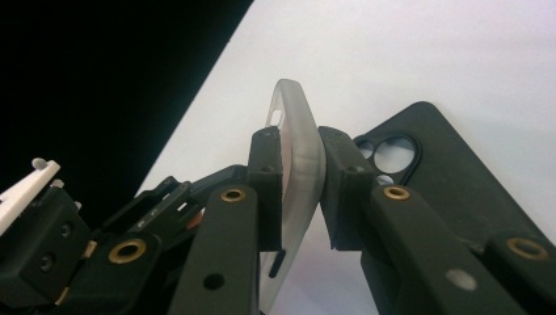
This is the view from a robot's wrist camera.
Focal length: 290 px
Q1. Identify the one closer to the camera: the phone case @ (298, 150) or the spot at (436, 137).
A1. the phone case @ (298, 150)

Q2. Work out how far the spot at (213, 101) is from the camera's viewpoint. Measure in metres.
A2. approx. 0.453 m

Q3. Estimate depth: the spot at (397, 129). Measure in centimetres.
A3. approx. 21.6 cm

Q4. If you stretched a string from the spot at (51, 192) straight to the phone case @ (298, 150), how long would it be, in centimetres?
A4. approx. 15.3 cm

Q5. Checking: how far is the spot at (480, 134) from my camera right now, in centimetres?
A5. approx. 18.7 cm

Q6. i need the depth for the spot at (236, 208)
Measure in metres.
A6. approx. 0.071 m

